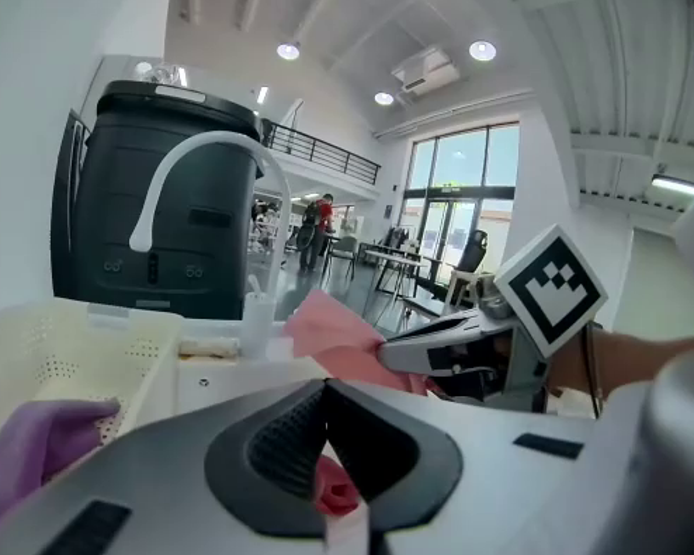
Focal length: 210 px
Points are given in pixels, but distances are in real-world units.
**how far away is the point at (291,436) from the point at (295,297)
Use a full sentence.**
The estimated distance from the point at (291,436) to the point at (295,297) is 261.4 cm.

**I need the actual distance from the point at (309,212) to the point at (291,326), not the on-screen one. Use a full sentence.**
A straight line from the point at (309,212) to the point at (291,326) would be 366.8 cm long.

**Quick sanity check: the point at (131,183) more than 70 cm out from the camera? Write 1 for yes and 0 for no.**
0

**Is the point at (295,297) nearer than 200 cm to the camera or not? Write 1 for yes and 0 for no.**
0

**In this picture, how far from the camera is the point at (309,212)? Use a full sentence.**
The depth at the point at (309,212) is 361.6 cm.

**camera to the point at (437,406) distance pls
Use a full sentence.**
Along the camera's viewing axis, the point at (437,406) is 7.3 cm out.

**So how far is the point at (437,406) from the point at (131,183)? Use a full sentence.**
The Euclidean distance from the point at (437,406) to the point at (131,183) measures 69.7 cm.

